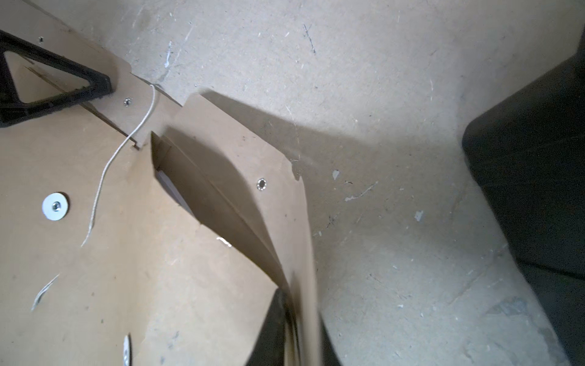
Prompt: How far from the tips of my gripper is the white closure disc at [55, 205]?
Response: 24.1 centimetres

